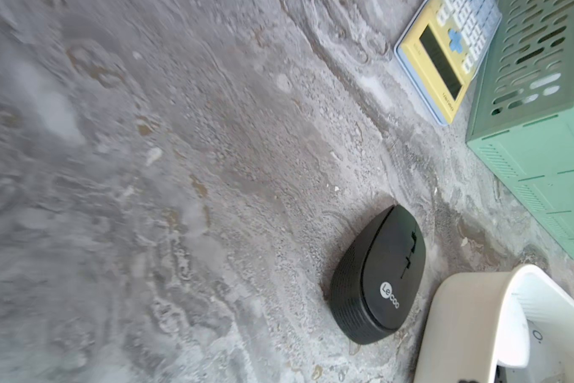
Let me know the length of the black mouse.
0.093 metres.
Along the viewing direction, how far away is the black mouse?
0.178 metres.
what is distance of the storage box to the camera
0.210 metres.
